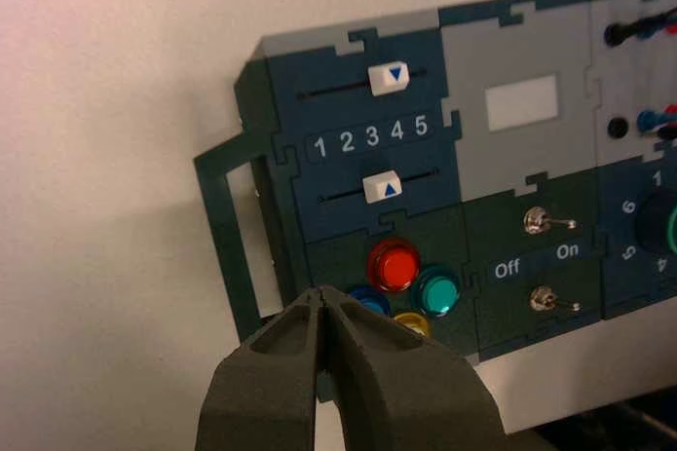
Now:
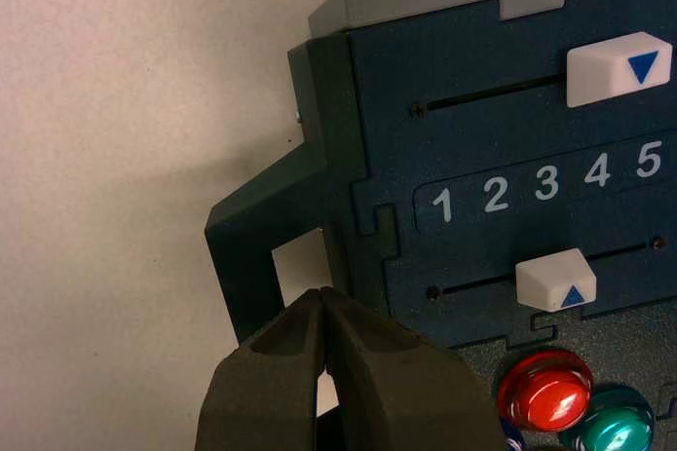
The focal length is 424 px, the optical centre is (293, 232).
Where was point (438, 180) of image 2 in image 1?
[316, 133]
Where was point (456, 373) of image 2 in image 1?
on the gripper
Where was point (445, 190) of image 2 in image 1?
[320, 138]
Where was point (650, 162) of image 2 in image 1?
[421, 126]
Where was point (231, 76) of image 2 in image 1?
[200, 102]
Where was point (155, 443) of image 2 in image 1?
[131, 391]
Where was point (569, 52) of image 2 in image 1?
[368, 69]
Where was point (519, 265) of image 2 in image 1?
[364, 179]
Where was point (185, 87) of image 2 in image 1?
[170, 108]
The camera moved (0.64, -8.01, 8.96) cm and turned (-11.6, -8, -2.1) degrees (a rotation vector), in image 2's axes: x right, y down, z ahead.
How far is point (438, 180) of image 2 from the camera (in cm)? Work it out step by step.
Match in image 1: (316, 133)
Lens distortion: small
With the camera's turn undone = (316, 133) rotated by (11.6, 8, 2.1) degrees = (386, 36)
Shift in y = 36 - 180 = -144 px
Pixels from centre = 36 - 232 = -196 px
Depth = (focal length * move down - pixels from centre * move ahead) / shift = (424 * (-8.01) - (-196) * 8.96) / (-144) = (-3396.24 - (-1756.16)) / (-144) = -1640.08 / (-144) = 11.4 cm
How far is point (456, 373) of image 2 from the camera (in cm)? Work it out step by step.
Match in image 1: it moves with the camera, so can't triangulate
Depth by eye ~ 7.8 cm
